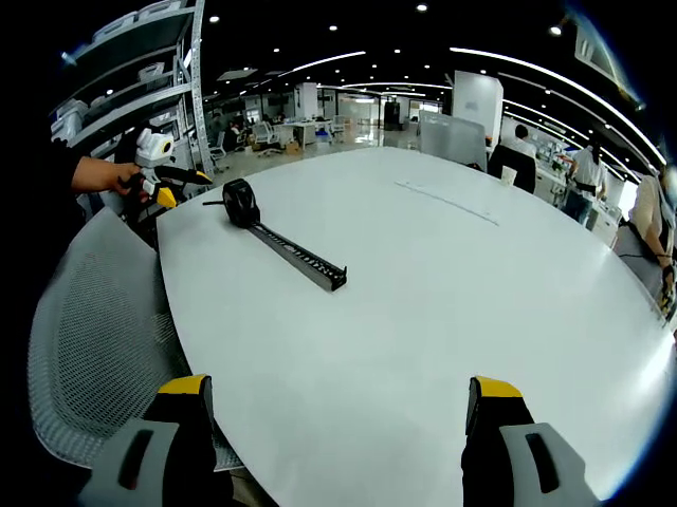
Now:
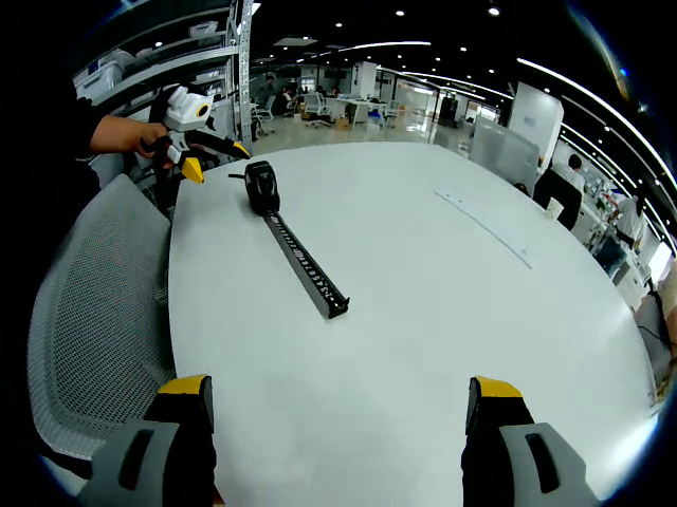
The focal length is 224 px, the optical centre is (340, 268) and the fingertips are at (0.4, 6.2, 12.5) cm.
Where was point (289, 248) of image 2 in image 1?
[279, 246]
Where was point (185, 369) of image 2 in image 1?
[200, 369]
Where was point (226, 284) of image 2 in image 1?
[226, 286]
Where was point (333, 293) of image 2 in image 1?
[330, 268]
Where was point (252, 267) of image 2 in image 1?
[247, 268]
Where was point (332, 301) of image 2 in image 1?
[331, 275]
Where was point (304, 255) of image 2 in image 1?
[294, 247]
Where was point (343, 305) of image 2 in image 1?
[341, 276]
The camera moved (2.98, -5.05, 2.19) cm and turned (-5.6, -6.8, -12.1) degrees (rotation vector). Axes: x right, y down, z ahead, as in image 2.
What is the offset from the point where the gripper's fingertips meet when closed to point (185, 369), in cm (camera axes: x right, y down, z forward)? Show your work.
Match in image 1: (200, 369)
Lens distortion: too large to triangulate
Estimated depth ≈ 17.4 cm
Right of the camera ≈ -16.0 cm
Down from the camera ≈ 10.4 cm
From the fingertips = (right, down, depth) - fingertips = (-16.0, 10.4, 17.4) - (0.4, 6.2, 12.5) = (-16.4, 4.2, 4.9) cm
Between the fingers? no
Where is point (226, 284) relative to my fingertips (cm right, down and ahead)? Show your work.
Match in image 1: (226, 286)
Lens distortion: small
With the camera's turn undone = (226, 286) rotated by (5.6, 6.8, 12.1) degrees = (258, 243)
Parallax in y = 243 - 284 = -41 px
Pixels from centre = 243 - 268 = -25 px
Depth = (focal length · move down - pixels from centre · move ahead) / parallax = (224 · (-5.05) - (-25) · 2.19) / (-41) = (-1131.2 - (-54.75)) / (-41) = -1076.45 / (-41) = 26.3 cm
Right of the camera ≈ -14.7 cm
Down from the camera ≈ 2.1 cm
From the fingertips = (right, down, depth) - fingertips = (-14.7, 2.1, 26.3) - (0.4, 6.2, 12.5) = (-15.1, -4.1, 13.8) cm
Between the fingers? no
